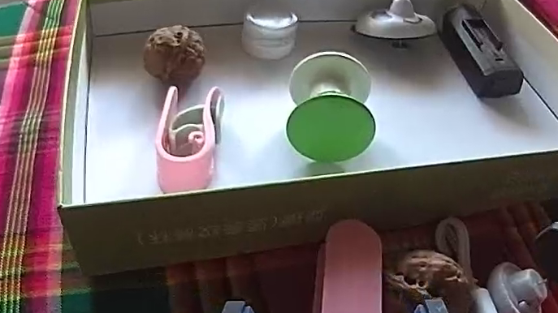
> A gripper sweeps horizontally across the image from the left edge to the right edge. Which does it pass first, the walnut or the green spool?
The walnut
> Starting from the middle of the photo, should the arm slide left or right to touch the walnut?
Left
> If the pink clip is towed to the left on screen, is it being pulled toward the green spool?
No
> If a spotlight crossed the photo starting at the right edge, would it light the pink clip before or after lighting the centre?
After
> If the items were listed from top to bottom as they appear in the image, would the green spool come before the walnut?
No
